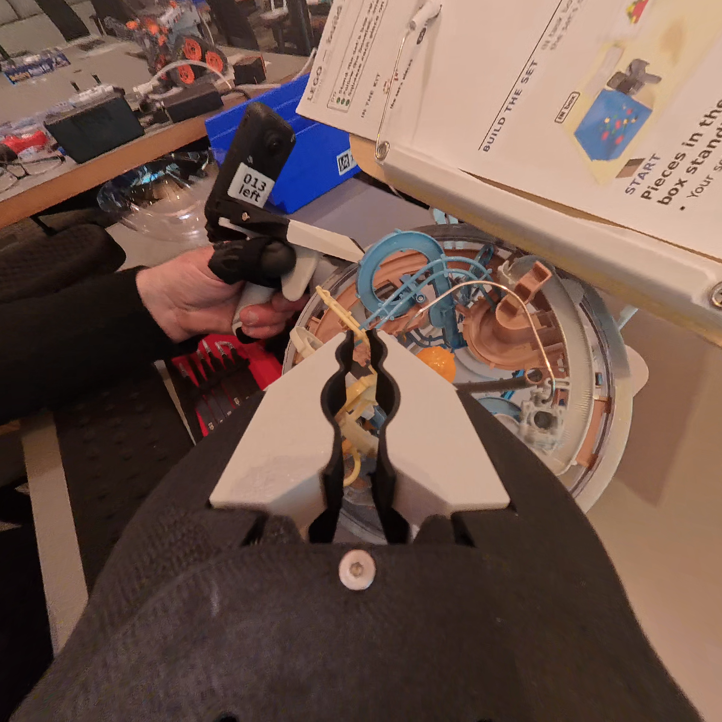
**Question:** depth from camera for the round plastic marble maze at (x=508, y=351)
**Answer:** 16.8 centimeters.

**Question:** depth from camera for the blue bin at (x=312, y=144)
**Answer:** 45.4 centimeters.

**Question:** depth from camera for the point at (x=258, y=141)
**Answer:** 25.9 centimeters.

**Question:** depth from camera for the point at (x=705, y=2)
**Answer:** 12.3 centimeters.

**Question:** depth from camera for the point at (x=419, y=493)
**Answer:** 6.7 centimeters.

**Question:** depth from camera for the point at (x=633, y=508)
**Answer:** 22.1 centimeters.

